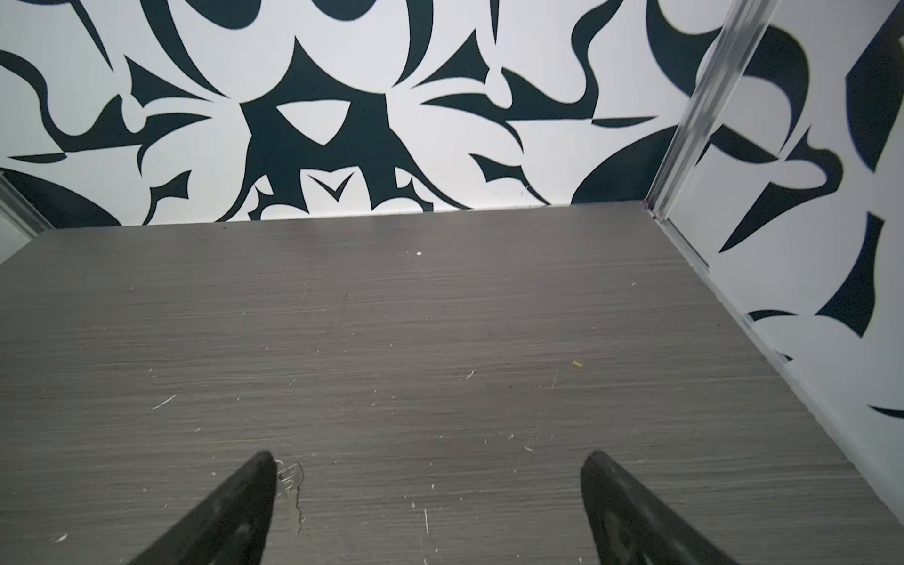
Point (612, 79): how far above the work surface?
0.180 m
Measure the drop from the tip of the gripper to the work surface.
0.216 m
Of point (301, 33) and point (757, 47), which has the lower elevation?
Point (757, 47)
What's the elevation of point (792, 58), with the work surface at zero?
0.212 m
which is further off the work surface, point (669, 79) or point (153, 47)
Point (153, 47)
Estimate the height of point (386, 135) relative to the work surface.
0.120 m
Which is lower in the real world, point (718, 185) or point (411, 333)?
Point (411, 333)
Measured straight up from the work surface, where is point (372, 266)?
0.000 m
